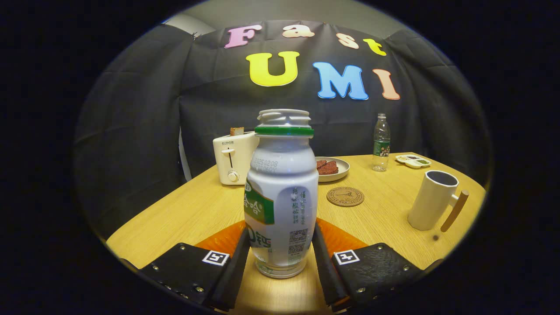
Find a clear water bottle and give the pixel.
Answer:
(381, 142)

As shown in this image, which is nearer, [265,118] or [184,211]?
[265,118]

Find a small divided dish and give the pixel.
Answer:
(413, 161)

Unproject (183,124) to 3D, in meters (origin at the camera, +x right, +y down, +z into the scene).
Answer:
(-0.626, -0.246, 0.682)

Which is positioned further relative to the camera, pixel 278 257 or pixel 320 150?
pixel 320 150

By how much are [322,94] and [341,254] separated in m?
0.80

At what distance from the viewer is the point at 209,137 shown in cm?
71.7

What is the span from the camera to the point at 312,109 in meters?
0.70

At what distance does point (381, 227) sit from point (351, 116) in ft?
2.32

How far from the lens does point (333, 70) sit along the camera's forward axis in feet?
2.10

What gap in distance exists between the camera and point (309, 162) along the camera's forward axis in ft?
0.29

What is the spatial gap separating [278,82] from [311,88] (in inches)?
7.24

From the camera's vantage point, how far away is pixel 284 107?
70.0 centimetres

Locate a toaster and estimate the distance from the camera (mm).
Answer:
(232,158), 339 mm

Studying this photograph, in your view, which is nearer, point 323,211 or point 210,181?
point 323,211

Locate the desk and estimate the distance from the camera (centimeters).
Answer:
(175, 214), 21.5 centimeters

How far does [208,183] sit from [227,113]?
19.07 inches

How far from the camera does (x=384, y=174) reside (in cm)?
36.4

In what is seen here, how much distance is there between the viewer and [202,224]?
201 mm

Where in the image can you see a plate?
[343, 169]

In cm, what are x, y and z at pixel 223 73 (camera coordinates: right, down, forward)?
(-35.8, -58.3, 61.8)

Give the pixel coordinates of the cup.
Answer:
(433,200)

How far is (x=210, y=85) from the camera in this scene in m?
0.63
